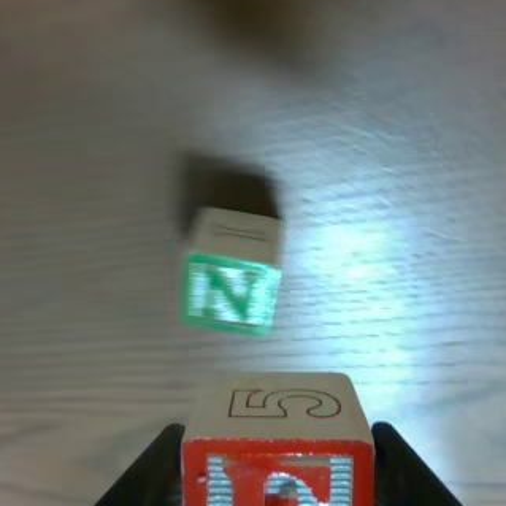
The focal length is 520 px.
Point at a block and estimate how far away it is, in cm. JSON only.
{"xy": [276, 451], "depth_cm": 7.4}
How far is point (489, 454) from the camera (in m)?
0.245
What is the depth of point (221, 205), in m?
0.183
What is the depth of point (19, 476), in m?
0.288
